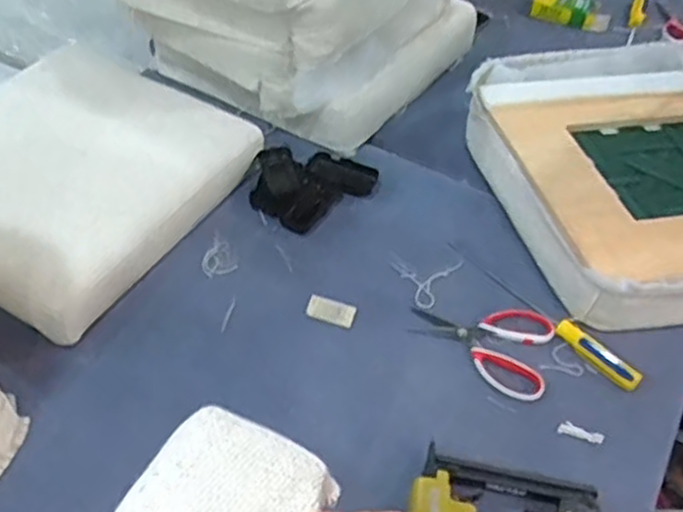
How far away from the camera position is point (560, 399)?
2.858 ft

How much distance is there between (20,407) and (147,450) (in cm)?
15.4

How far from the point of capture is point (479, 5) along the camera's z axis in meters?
1.508

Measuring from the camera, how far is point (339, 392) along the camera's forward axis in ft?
2.901

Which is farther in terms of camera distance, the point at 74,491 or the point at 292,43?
the point at 292,43

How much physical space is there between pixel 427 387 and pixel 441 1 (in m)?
0.775

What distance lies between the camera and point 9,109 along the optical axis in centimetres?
104.3

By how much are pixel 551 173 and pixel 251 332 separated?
1.564 feet

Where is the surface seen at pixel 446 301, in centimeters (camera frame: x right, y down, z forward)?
(14.2, 6.2, 96.7)

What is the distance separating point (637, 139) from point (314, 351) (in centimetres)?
61.1

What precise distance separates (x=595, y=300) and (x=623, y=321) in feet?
0.144

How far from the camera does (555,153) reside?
104.0 cm

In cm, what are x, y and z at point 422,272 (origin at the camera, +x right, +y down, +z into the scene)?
(11.4, 2.3, 100.6)

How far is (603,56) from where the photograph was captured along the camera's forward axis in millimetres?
1212

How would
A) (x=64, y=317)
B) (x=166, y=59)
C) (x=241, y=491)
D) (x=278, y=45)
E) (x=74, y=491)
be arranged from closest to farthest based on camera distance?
(x=241, y=491), (x=74, y=491), (x=64, y=317), (x=278, y=45), (x=166, y=59)

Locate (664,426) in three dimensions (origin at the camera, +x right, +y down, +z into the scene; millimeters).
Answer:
(378, 201, 851)

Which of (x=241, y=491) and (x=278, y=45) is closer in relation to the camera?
(x=241, y=491)

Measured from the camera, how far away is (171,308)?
92.8 cm

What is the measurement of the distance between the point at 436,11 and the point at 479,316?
0.630 m

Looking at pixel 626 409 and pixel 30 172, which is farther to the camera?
pixel 30 172

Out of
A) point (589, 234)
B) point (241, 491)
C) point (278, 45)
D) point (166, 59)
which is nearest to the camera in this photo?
point (241, 491)

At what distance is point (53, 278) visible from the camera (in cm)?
83.5

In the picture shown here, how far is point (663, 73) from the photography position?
48.06 inches
